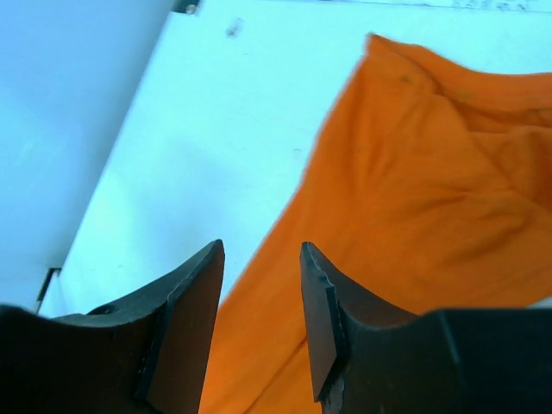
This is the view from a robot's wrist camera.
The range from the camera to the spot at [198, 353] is 10.4 centimetres.
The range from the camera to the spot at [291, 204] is 35.7 centimetres.
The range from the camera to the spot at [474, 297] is 22.5 centimetres.
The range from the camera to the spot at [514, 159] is 21.9 centimetres.
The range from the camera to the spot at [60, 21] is 61.8 centimetres.
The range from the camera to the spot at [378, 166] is 29.3 centimetres.
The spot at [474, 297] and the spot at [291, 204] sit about 18.8 centimetres from each other.
